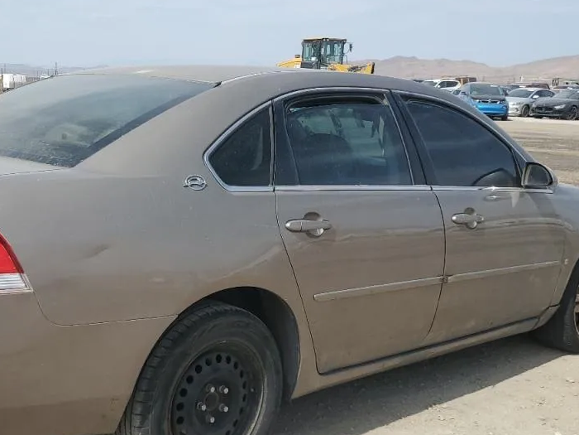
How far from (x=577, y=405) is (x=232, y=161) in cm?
249

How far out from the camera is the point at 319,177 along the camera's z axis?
144 inches

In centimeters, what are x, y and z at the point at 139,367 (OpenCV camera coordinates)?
(-52, 52, 290)

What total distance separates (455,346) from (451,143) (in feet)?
3.41

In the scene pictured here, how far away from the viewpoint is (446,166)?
438 cm

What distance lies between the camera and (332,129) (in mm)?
3851

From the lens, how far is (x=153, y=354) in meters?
2.97

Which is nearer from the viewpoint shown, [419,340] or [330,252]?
[330,252]

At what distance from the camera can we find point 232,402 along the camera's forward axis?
3324 mm

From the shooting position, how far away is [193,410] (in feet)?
10.4

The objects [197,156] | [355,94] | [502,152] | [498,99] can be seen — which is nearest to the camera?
[197,156]

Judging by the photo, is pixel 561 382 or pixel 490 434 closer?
pixel 490 434

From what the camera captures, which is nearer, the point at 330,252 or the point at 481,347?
the point at 330,252

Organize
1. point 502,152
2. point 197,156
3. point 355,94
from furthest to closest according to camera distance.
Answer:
1. point 502,152
2. point 355,94
3. point 197,156

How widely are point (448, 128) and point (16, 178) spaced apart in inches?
97.8

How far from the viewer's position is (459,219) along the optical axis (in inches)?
168

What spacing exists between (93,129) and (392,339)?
1.71m

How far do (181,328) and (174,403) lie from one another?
303mm

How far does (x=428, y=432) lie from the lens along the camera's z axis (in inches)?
160

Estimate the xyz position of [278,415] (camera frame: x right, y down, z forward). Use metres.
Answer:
(-0.05, 0.97, 4.14)

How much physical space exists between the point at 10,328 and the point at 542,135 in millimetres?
28035

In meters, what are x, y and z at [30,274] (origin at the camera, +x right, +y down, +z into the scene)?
(-0.81, 0.18, 2.59)

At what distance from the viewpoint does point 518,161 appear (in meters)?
4.90
